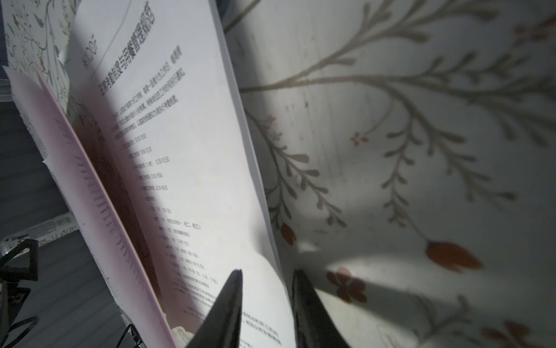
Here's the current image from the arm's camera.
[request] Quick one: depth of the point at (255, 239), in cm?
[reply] 10.5 cm
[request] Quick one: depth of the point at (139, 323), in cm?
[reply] 17.9 cm
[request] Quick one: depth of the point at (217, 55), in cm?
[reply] 7.8 cm
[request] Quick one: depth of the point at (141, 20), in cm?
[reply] 9.3 cm
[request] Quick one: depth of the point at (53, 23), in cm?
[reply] 18.5 cm
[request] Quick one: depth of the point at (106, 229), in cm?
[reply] 15.2 cm
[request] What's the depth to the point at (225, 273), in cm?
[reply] 13.5 cm
